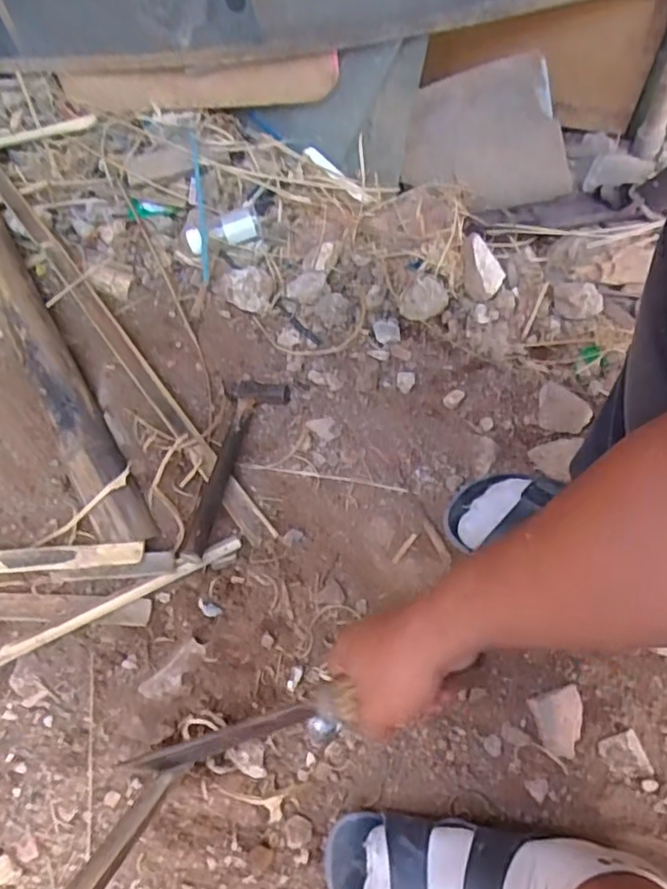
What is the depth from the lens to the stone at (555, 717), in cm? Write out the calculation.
Opposite edges: (549, 691), (572, 759)
Physical span parallel to the image plane ≈ 6.5 cm
Span in pixels = √((572 − 549)² + (759 − 691)²) = 72 px
Focal length ≈ 630 px
Depth = focal length × physical span / span in pixels = 630 × 6.5 / 72 = 56.9 cm
